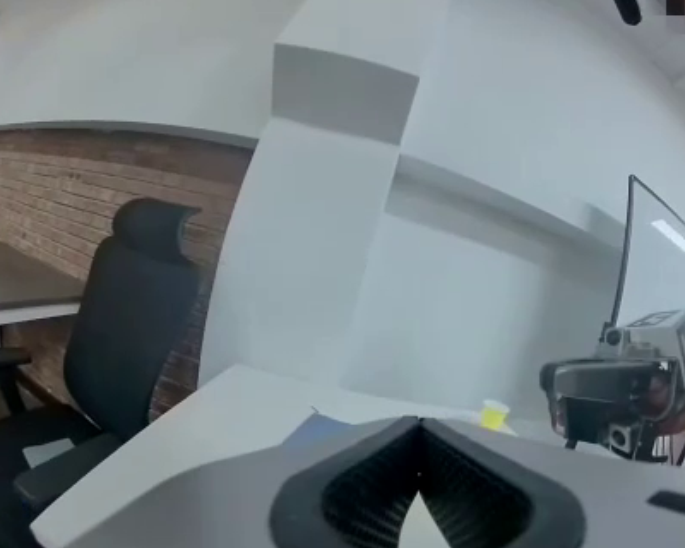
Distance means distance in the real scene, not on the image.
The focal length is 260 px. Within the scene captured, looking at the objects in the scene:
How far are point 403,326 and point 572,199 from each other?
80.0 cm

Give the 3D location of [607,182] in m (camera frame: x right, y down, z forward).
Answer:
(1.055, -0.427, 0.683)

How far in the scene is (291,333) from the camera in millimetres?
707

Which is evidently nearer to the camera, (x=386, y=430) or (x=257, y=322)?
(x=386, y=430)

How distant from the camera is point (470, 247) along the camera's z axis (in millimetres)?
850

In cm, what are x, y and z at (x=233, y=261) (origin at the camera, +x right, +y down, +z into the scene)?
(-30.1, -3.7, 72.9)

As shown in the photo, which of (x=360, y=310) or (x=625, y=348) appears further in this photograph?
(x=360, y=310)

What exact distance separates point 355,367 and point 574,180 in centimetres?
108.3

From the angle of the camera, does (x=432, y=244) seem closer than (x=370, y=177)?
No

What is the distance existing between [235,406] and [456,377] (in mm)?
730

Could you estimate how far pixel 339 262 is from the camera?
0.70 metres

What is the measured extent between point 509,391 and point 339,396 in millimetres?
702

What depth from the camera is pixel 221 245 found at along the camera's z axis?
0.92 m

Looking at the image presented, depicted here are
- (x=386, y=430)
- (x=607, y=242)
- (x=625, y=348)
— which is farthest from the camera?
(x=607, y=242)

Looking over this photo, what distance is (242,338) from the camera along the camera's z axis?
2.351ft

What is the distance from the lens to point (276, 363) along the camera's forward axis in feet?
2.32

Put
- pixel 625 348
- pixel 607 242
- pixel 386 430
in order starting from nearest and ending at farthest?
1. pixel 386 430
2. pixel 625 348
3. pixel 607 242

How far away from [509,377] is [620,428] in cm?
83.6

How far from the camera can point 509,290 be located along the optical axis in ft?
2.73

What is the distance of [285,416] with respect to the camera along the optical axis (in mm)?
497

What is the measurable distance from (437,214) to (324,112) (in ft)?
1.62

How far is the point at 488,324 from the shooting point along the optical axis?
835 millimetres

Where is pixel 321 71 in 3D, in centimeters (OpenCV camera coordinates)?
(-8.5, -53.2, 61.1)
